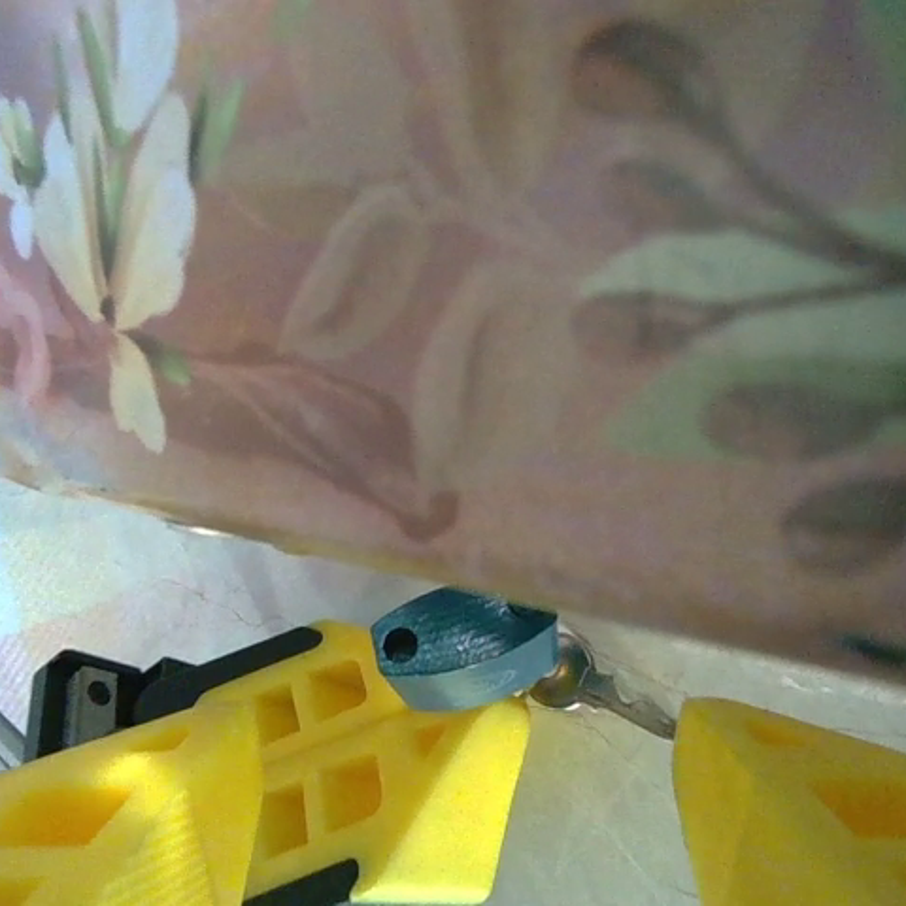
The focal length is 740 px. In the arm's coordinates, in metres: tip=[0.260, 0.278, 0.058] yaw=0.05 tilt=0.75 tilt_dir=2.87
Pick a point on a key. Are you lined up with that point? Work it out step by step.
Key: pixel (578, 684)
Going straight down, the gripper lands at: (649, 607)
Error right in the image ≈ -0.013 m
Error up in the image ≈ -0.020 m
Image right, in the arm's axes = (cos(yaw), sin(yaw)) = (cos(0.05), sin(0.05)) = (0.999, 0.050)
Image up, in the arm's axes = (-sin(yaw), cos(yaw)) = (-0.050, 0.999)
Move = error right × image right + error up × image up = -0.013 × (0.999, 0.050) + (-0.020) × (-0.050, 0.999) = (-0.012, -0.021) m
New position = tip + move = (0.260, 0.278) + (-0.012, -0.021) = (0.248, 0.257) m
Length of the move = √((-0.012)² + (-0.021)²) = 0.024 m
Lined up (within 0.02 m)? 0.024 ≥ 0.02, so no
